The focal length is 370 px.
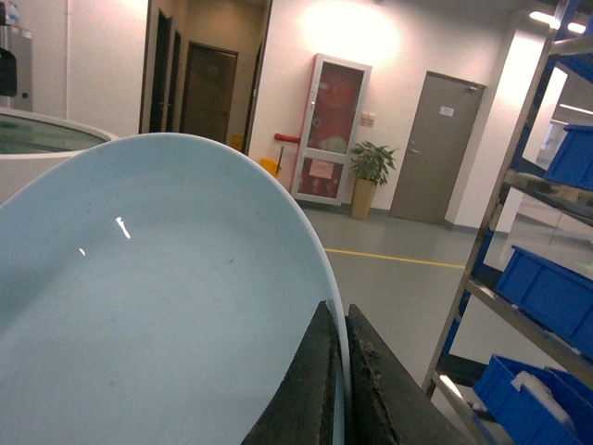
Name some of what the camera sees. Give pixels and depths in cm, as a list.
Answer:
- steel shelf (499,300): 125.8 cm

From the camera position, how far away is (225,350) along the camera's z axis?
117mm

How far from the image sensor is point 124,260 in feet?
0.47

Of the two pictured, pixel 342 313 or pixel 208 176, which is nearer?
pixel 342 313

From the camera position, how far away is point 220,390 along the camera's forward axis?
0.368ft

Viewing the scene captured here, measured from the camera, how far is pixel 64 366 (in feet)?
0.43

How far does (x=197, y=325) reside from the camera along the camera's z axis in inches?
4.87

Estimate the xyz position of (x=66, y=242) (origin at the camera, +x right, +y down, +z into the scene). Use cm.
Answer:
(-9.6, 0.5, 15.0)

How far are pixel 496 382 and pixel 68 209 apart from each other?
1.56 meters

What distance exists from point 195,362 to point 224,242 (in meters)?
0.04

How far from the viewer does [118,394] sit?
119 mm

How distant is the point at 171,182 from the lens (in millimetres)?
141

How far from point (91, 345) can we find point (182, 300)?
0.120 feet

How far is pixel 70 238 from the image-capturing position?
0.15 metres

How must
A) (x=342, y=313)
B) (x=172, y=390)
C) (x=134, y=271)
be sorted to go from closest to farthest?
(x=342, y=313) → (x=172, y=390) → (x=134, y=271)

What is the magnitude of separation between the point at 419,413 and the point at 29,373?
0.14 meters

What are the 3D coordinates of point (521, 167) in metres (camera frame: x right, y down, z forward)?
(0.793, -0.232, 1.336)

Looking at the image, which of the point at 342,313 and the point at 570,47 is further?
the point at 570,47
